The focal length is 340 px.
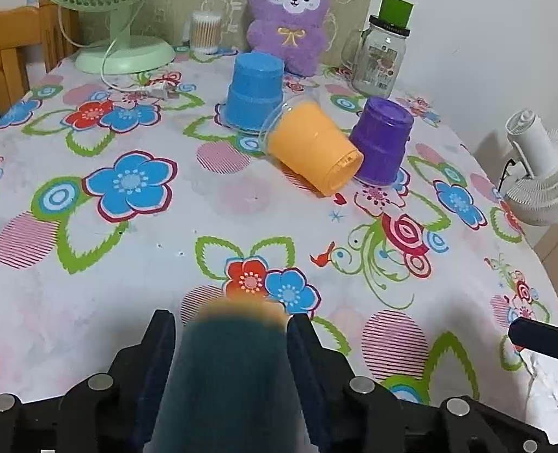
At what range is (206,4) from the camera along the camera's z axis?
1.697ft

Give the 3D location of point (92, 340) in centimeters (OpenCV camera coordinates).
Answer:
(-11.2, 7.1, 17.3)

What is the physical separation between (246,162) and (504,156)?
2.931 ft

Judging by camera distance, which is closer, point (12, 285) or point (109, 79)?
point (12, 285)

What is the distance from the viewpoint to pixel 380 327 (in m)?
0.230

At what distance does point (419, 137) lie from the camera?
1.562 feet

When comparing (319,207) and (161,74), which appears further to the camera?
(161,74)

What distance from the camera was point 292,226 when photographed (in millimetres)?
280

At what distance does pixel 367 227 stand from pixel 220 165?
150 millimetres

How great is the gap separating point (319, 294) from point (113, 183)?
0.649 ft

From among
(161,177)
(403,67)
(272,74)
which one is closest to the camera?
(161,177)

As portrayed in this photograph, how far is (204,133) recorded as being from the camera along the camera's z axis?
1.146 ft

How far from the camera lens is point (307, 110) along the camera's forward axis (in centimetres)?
29.5

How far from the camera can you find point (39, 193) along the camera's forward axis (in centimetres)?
24.0

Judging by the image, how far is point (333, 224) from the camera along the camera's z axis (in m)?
0.293

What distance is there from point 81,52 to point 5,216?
0.386 metres

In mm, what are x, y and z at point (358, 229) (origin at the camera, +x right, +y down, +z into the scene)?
(72, 3, 296)

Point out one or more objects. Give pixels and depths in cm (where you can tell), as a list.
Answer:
- dark teal cup [226,430]
- upside-down blue cup [253,92]: 33.0 cm
- glass jar [381,51]
- orange cup [313,152]: 28.9 cm
- white fan [553,174]
- cotton-swab pot [205,32]: 51.8 cm
